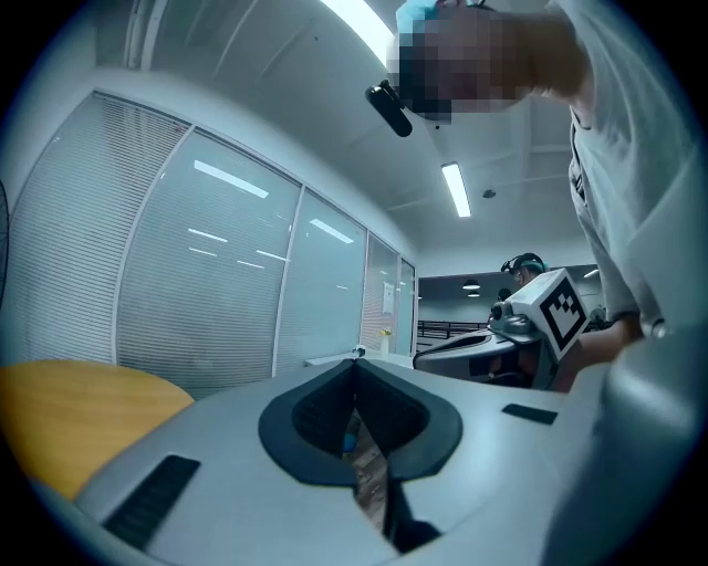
closer to camera: the spot at pixel [457, 375] or the spot at pixel [328, 138]? The spot at pixel [457, 375].
What's the camera depth reading for the spot at pixel [262, 350]? 1.12m.
I'm trying to tell which is farther from the camera, the spot at pixel [250, 284] or the spot at pixel [455, 159]. The spot at pixel [455, 159].
Compute the depth of the spot at pixel [392, 285] in camera coordinates. 2.73m.
Looking at this photo, what's the depth of the spot at pixel [482, 198]? 2.71m.
Kindly provide the distance between the spot at pixel [250, 284] and the spot at pixel [262, 350]. 0.50m.
